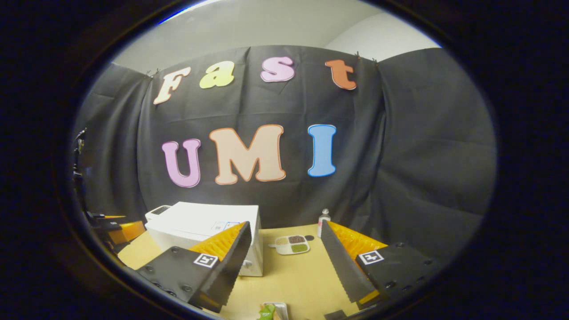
(1) What distance is pixel (202,179) from the camera at? Round it.
Solution: 0.68 m
(2) checking depth order, pixel (198,187) or pixel (211,223) nearer the camera?
Solution: pixel (211,223)
(3) What depth does the camera see pixel (286,158) at? Round it.
Solution: 0.70 m
(4) How far away from the viewer does pixel (380,137) sit? Round it.
Solution: 0.71 m
(5) From where this photo was taken, how far away is pixel (207,185)? Round it.
Solution: 0.68 m
(6) Say whether pixel (175,154) is located less than 1 m from the camera that shot this.
Solution: yep
